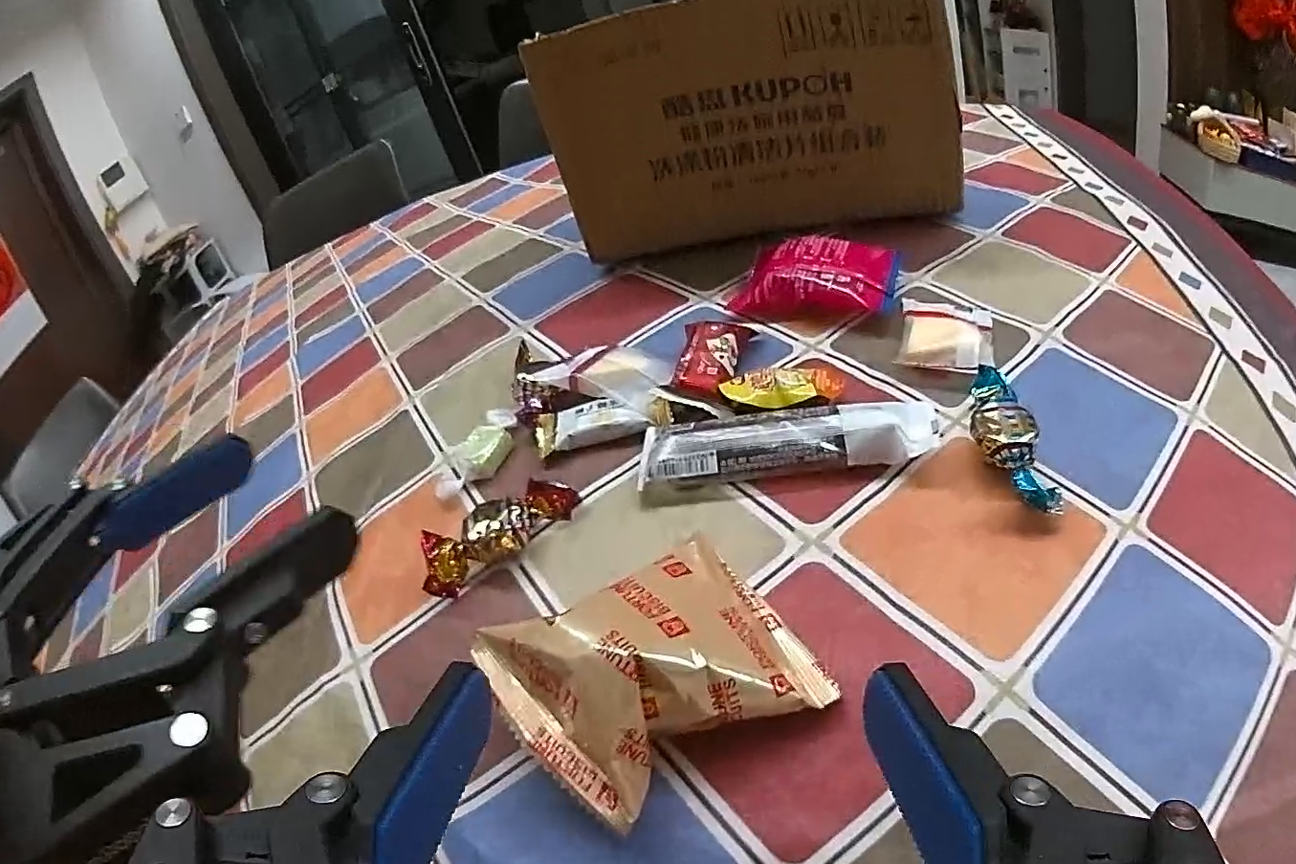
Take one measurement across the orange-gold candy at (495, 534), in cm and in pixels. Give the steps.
Actual span ≈ 2.1 cm
Endpoints: (477, 507), (510, 557)
Span in the image = √((510 - 477)² + (557 - 507)²) = 60 px
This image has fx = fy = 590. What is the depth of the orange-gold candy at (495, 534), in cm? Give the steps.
Distance from the camera = focal length · actual span / span in the image = 590 · 2.1 / 60 = 20.6 cm
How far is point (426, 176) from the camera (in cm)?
148.2
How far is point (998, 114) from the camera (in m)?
0.445
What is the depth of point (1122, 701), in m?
0.118
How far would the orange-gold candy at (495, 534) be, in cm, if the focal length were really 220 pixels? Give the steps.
Distance from the camera = focal length · actual span / span in the image = 220 · 2.1 / 60 = 7.7 cm
